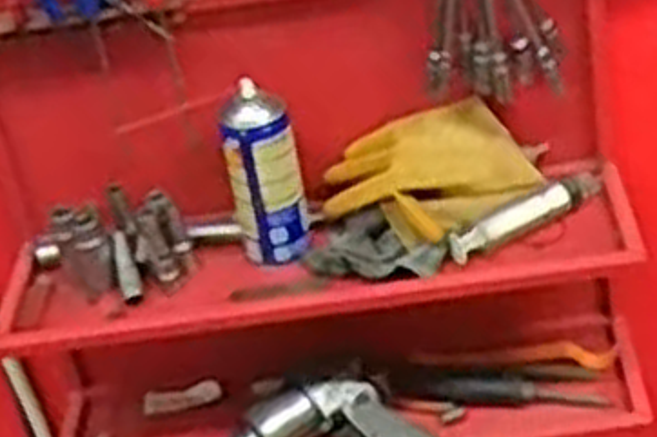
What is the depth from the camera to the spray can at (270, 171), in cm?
123.0
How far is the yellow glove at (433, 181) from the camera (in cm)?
124.3
